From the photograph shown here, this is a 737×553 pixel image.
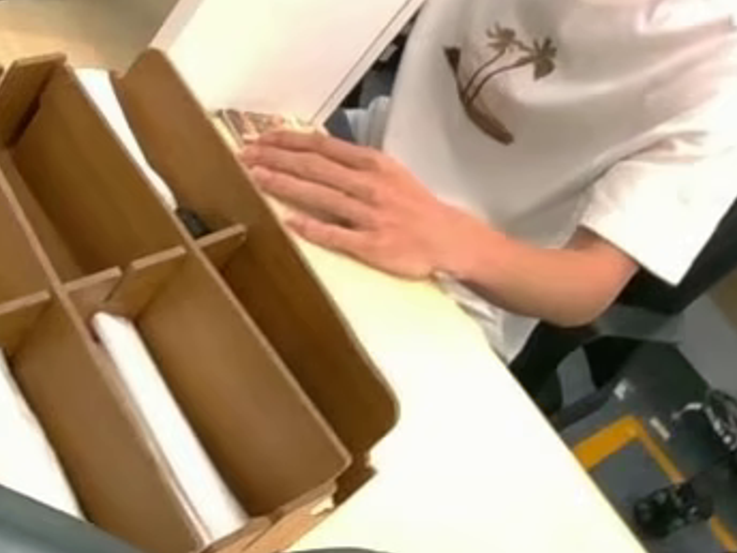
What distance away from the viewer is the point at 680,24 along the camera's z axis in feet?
2.41

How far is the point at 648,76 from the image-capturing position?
0.76m

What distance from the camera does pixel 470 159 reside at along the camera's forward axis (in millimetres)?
860

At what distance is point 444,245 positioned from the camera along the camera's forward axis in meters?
0.62

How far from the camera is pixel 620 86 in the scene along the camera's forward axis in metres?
0.77
